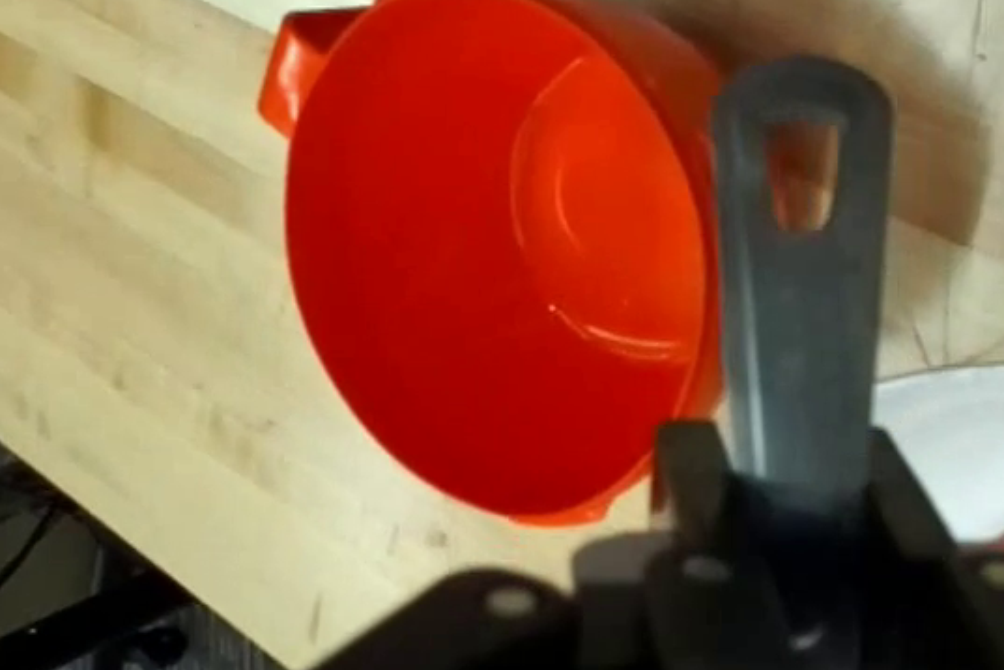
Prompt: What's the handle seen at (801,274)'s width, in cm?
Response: 1.6 cm.

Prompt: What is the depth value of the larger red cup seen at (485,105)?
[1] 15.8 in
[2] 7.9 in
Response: [1]

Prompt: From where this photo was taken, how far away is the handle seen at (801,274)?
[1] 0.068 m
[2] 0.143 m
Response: [2]

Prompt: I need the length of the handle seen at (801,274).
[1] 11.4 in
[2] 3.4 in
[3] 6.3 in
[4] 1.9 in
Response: [4]

